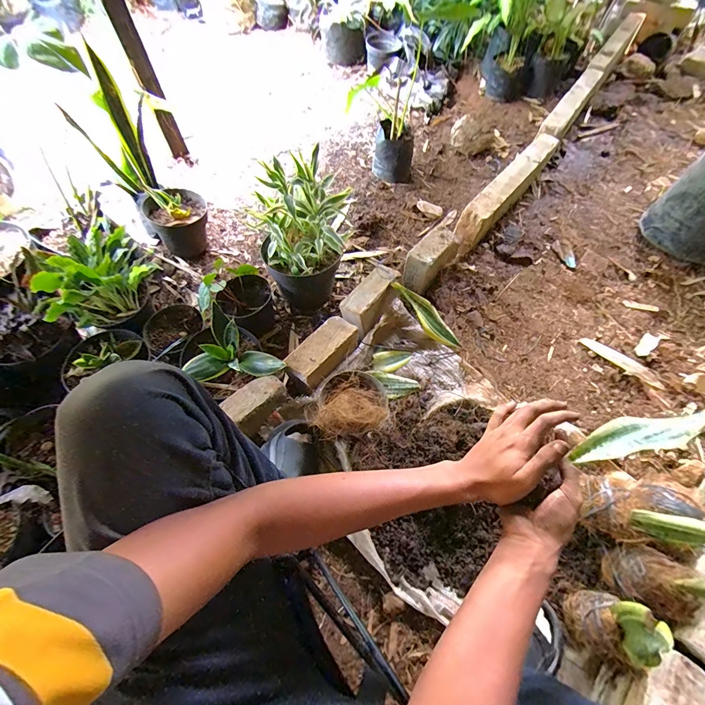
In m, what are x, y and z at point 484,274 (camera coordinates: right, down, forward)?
(0.425, -0.252, 1.083)

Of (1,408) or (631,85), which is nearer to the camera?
(1,408)

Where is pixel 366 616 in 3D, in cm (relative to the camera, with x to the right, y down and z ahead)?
(2.5, 48.6, 62.0)

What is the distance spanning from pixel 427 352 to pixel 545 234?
0.690 m

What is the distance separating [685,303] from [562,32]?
4.523 feet

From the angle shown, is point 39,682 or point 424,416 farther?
point 424,416

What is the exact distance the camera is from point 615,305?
1.048 metres

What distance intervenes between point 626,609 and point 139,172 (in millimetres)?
1468

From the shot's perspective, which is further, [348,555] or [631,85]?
[631,85]

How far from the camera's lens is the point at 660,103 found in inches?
62.19

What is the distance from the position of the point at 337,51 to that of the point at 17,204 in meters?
1.534

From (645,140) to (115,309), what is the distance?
7.027 ft

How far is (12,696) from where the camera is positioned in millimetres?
156

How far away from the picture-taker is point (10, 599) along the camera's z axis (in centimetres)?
18.3

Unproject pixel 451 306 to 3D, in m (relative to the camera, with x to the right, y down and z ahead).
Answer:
(0.299, -0.139, 1.016)

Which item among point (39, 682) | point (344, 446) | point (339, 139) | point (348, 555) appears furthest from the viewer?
point (339, 139)

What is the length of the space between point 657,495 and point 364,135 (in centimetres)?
155.8

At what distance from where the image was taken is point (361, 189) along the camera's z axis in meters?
1.299

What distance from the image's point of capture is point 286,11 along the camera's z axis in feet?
6.255

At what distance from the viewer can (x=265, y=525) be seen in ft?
1.053

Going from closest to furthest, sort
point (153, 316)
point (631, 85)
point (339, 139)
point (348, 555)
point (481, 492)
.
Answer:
point (481, 492) < point (348, 555) < point (153, 316) < point (339, 139) < point (631, 85)

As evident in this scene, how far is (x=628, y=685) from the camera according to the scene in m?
0.524

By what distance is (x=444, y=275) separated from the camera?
3.453 feet
